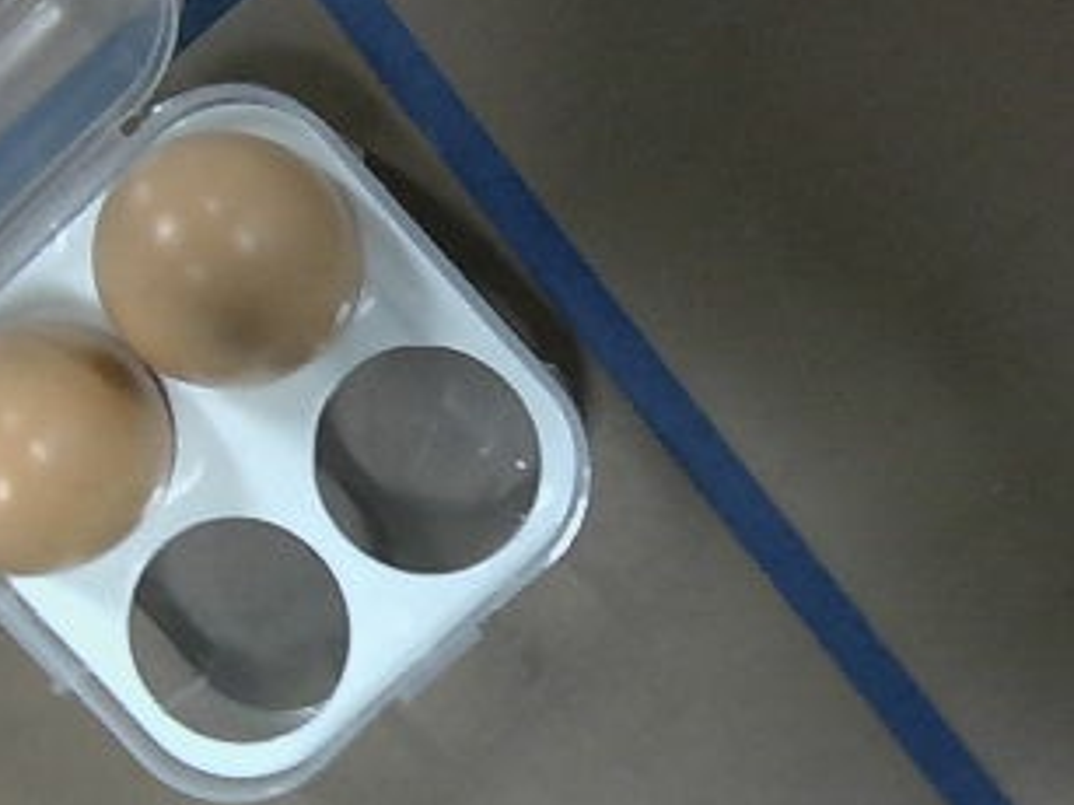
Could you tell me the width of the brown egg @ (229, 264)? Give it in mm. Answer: About 42 millimetres across.
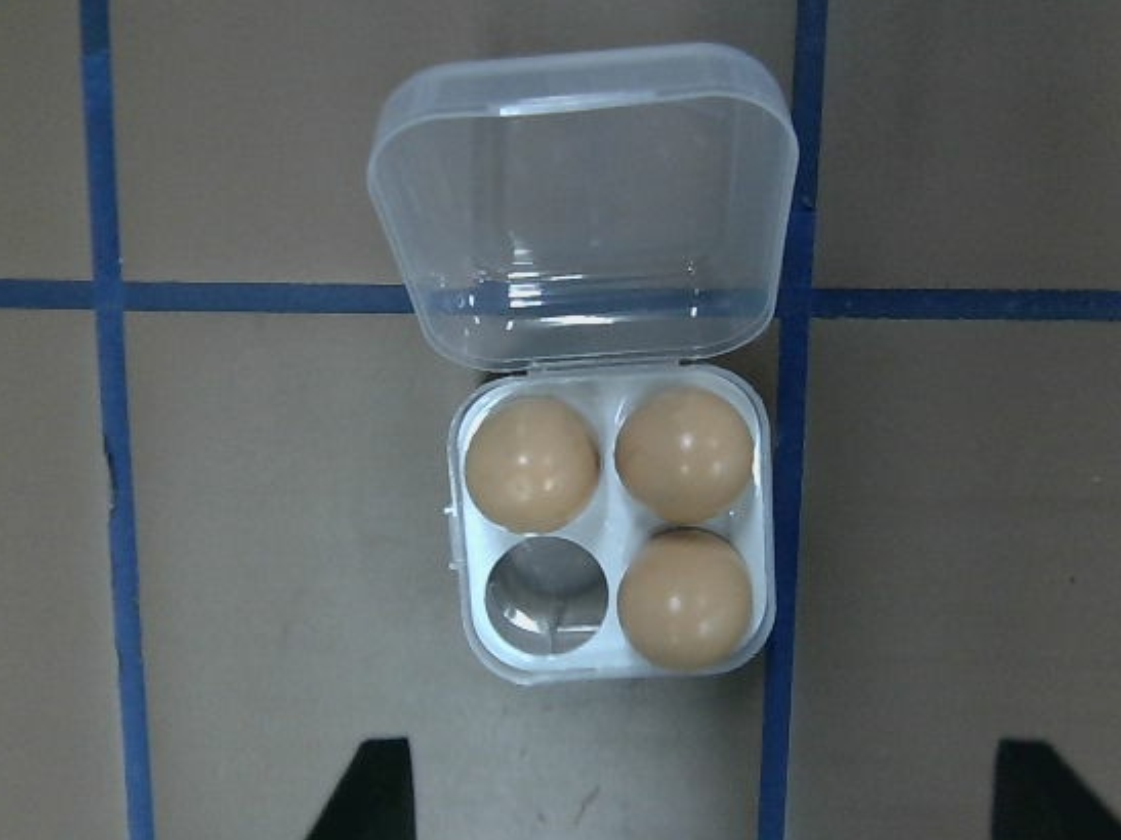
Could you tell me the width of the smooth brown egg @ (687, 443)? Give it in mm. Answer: About 39 millimetres across.
